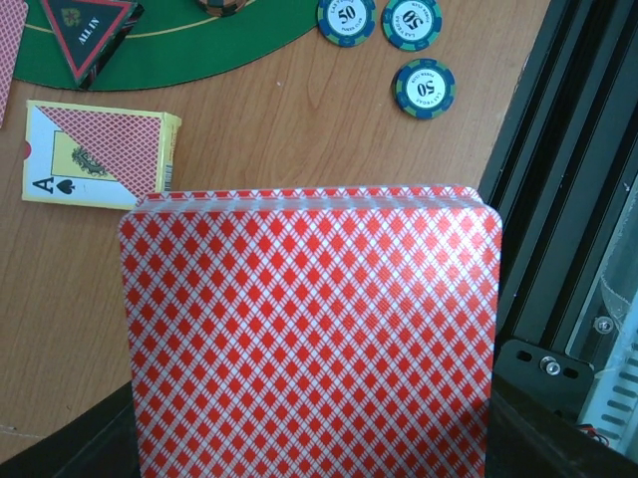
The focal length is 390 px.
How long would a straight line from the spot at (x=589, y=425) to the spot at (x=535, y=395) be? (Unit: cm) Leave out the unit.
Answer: 4.8
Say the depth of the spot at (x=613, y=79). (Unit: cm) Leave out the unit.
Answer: 26.7
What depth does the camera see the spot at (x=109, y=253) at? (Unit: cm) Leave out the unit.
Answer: 27.1
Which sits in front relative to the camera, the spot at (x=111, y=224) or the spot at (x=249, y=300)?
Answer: spot at (x=249, y=300)
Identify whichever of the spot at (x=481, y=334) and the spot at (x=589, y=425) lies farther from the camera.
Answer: spot at (x=589, y=425)
